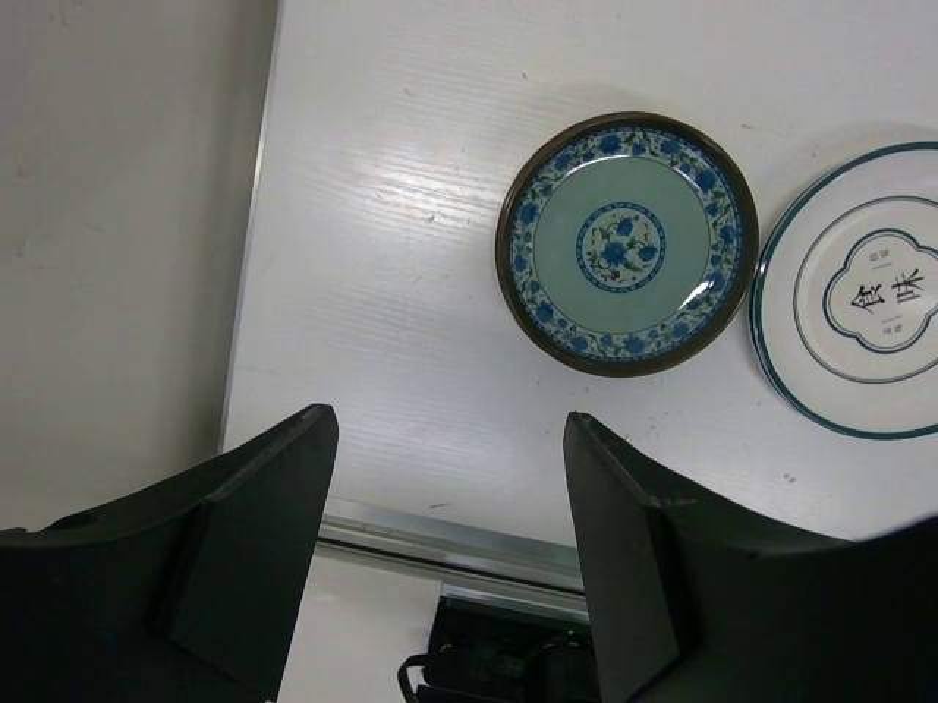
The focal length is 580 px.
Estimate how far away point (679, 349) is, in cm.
34.8
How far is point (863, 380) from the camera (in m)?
0.366
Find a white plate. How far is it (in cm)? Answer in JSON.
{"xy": [844, 293], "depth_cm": 35.8}
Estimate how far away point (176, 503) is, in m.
0.084
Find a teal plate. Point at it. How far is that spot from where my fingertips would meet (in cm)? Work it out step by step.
Where the fingertips would meet: at (445, 421), depth ≈ 14.9 cm
Teal plate: at (626, 242), depth ≈ 34.2 cm
Forward = object depth − fingertip depth = 34.2 − 14.9 = 19.3 cm
Right of the fingertips ≈ 10.0 cm
Down from the fingertips ≈ -8.5 cm
Total distance = √(forward² + right² + down²) = √(19.3² + 10.0² + (-8.5)²) = 23.3 cm
